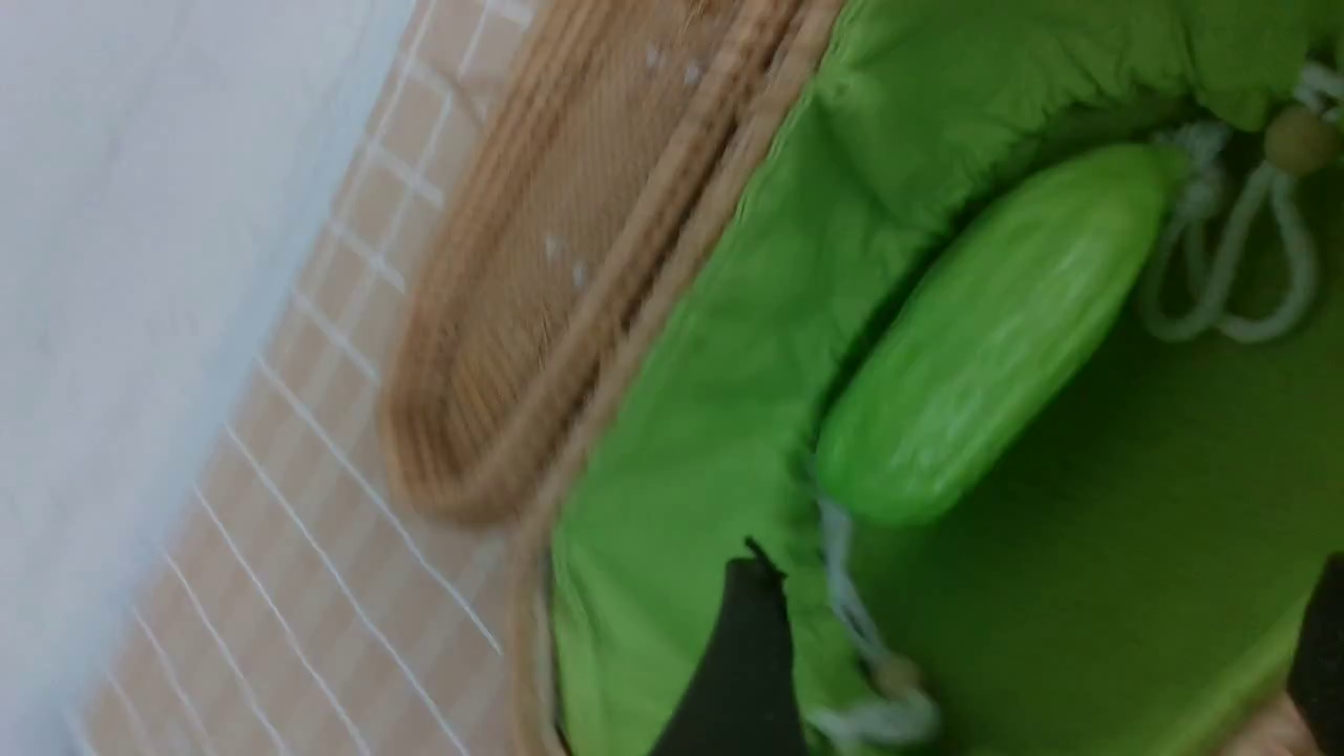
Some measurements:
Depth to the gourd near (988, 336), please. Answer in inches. From the viewpoint of this photo, the gourd near (988, 336) is 8.9 inches away.
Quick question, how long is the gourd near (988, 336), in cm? In real life, the gourd near (988, 336) is about 11.3 centimeters long.
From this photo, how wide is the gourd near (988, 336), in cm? The span of the gourd near (988, 336) from edge to edge is 4.3 centimeters.
